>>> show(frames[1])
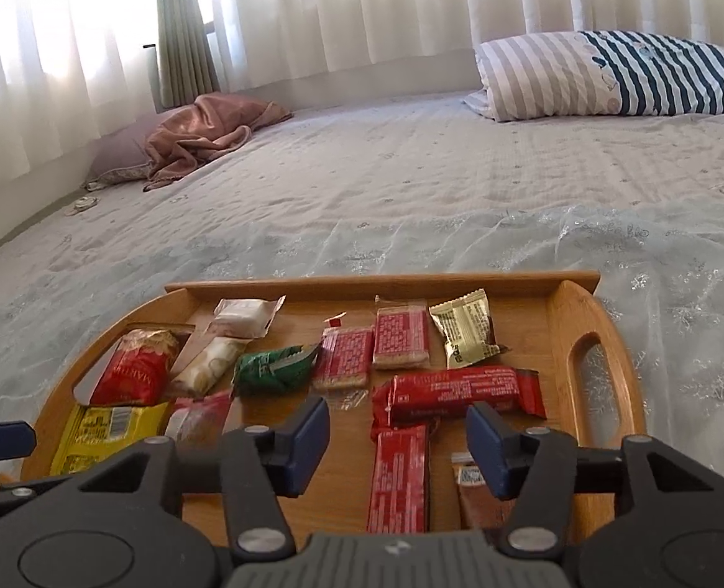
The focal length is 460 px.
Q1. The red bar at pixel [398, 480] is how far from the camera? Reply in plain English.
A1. The red bar at pixel [398, 480] has a depth from the camera of 196 millimetres.

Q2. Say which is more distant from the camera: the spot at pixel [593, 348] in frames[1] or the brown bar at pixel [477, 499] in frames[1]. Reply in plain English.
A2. Out of the spot at pixel [593, 348] in frames[1] and the brown bar at pixel [477, 499] in frames[1], the one further from the camera is the spot at pixel [593, 348] in frames[1].

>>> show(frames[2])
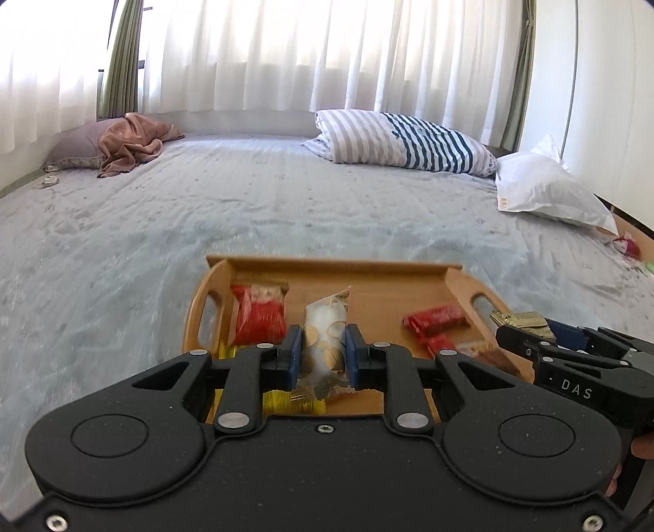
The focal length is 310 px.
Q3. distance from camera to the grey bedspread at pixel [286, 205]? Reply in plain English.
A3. The grey bedspread at pixel [286, 205] appears at a camera distance of 639 millimetres.

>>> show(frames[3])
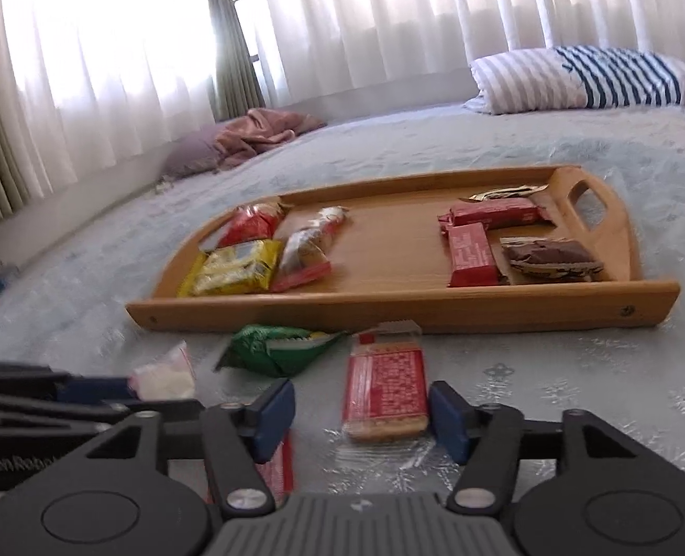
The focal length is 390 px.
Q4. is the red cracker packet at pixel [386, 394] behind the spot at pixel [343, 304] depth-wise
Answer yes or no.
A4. No

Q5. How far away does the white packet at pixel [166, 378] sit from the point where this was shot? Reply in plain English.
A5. Measured from the camera, the white packet at pixel [166, 378] is 183 millimetres away.

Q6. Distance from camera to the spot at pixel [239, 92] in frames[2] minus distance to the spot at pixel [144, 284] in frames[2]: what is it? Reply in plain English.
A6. Measured from the camera, the spot at pixel [239, 92] in frames[2] sits behind the spot at pixel [144, 284] in frames[2] by 1048 millimetres.

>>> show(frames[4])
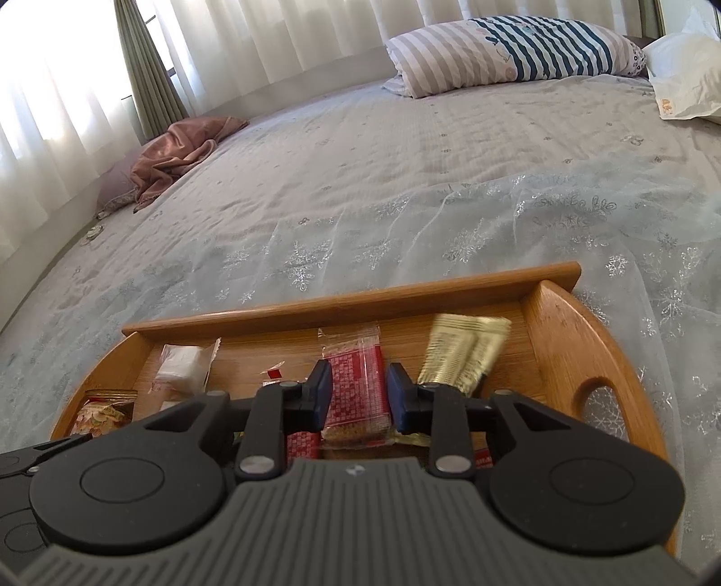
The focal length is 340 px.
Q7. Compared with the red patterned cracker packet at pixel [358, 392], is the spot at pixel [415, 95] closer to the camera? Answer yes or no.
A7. No

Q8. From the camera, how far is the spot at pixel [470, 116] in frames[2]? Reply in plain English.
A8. Seen from the camera, the spot at pixel [470, 116] in frames[2] lies at a depth of 1564 millimetres.

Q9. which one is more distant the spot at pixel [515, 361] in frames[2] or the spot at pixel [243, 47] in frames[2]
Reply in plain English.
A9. Between the spot at pixel [515, 361] in frames[2] and the spot at pixel [243, 47] in frames[2], the greater distance from the camera belongs to the spot at pixel [243, 47] in frames[2].

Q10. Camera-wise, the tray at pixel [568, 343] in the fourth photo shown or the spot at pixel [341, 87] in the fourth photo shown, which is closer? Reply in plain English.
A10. Out of the tray at pixel [568, 343] in the fourth photo shown and the spot at pixel [341, 87] in the fourth photo shown, closest to the camera is the tray at pixel [568, 343] in the fourth photo shown.

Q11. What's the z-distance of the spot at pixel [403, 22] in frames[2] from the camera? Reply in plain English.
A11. The image puts the spot at pixel [403, 22] in frames[2] at a depth of 1252 millimetres.

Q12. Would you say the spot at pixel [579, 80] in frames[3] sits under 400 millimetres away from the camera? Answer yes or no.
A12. No

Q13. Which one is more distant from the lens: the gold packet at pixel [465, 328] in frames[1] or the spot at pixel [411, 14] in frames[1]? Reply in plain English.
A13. Between the gold packet at pixel [465, 328] in frames[1] and the spot at pixel [411, 14] in frames[1], the object deeper in the scene is the spot at pixel [411, 14] in frames[1].

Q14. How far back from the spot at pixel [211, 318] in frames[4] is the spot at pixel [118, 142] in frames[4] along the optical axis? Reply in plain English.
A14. Along the optical axis, the spot at pixel [118, 142] in frames[4] is offset behind the spot at pixel [211, 318] in frames[4] by 777 millimetres.

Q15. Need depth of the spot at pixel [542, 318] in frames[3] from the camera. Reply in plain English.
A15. Relative to the camera, the spot at pixel [542, 318] in frames[3] sits at a depth of 176 millimetres.

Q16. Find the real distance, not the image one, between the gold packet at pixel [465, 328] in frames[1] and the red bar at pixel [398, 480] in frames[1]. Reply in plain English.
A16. The distance from the gold packet at pixel [465, 328] in frames[1] to the red bar at pixel [398, 480] in frames[1] is 122 millimetres.

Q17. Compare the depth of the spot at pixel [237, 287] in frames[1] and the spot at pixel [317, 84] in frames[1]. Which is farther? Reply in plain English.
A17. Out of the spot at pixel [237, 287] in frames[1] and the spot at pixel [317, 84] in frames[1], the one further from the camera is the spot at pixel [317, 84] in frames[1].

